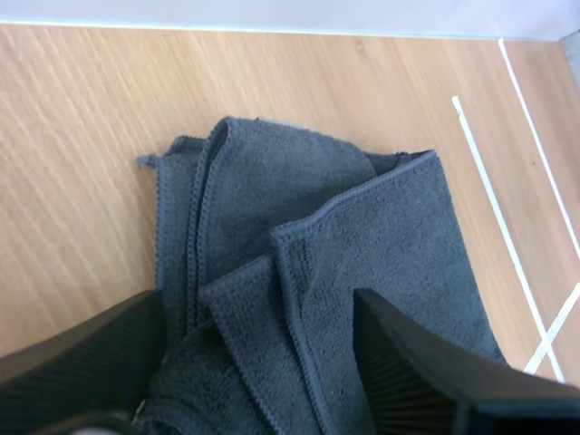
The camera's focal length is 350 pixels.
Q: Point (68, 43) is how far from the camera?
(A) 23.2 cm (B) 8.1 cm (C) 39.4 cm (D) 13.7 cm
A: (D)
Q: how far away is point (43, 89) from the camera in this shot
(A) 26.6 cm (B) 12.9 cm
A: (B)
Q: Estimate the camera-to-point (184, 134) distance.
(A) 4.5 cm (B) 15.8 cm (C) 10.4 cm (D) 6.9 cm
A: (B)
